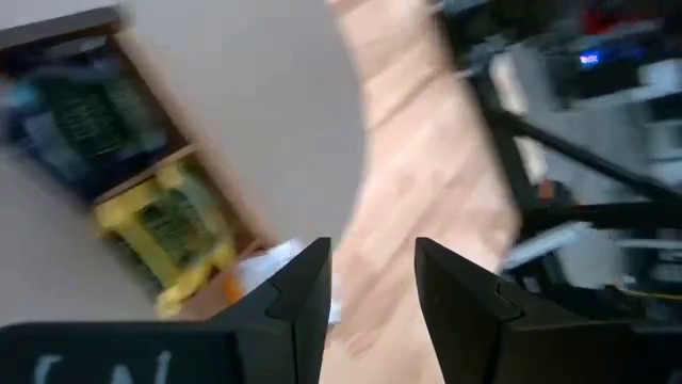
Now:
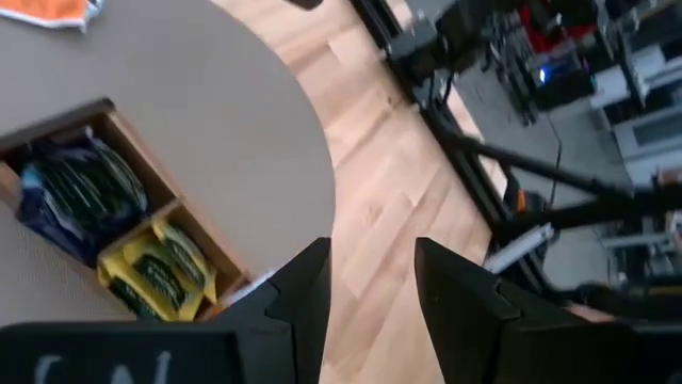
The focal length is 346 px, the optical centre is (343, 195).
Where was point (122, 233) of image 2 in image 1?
[127, 176]
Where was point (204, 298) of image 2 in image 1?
[213, 261]
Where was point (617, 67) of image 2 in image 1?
[670, 60]
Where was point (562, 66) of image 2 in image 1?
[611, 52]
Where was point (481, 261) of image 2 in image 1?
[504, 250]
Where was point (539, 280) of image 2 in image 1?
[557, 274]
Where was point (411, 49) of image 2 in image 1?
[468, 6]
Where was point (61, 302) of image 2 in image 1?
[51, 246]
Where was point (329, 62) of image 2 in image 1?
[377, 6]
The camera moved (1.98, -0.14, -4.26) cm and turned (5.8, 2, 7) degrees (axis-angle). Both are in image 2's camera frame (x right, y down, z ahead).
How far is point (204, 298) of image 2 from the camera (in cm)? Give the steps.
Match in image 1: (213, 261)
Lens distortion: small
Corrected for the turn = (213, 261) rotated by (-5.8, -2, -7) degrees = (207, 316)
Shift in y = 316 − 298 = 18 px
Pixels from centre = 316 − 195 = 121 px
Depth = (focal length × move down − pixels from centre × move ahead) / shift = (346 × (-0.14) − 121 × (-4.26)) / 18 = (-48.44 − (-515.46)) / 18 = 467.02 / 18 = 25.9 cm
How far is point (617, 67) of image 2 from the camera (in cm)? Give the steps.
Match in image 1: (670, 60)
Lens distortion: small
Corrected for the turn = (670, 60) rotated by (-5.8, -2, -7) degrees = (621, 67)
Shift in x = 621 − 617 = 4 px, too small to triangulate
Depth ≈ 328.0 cm
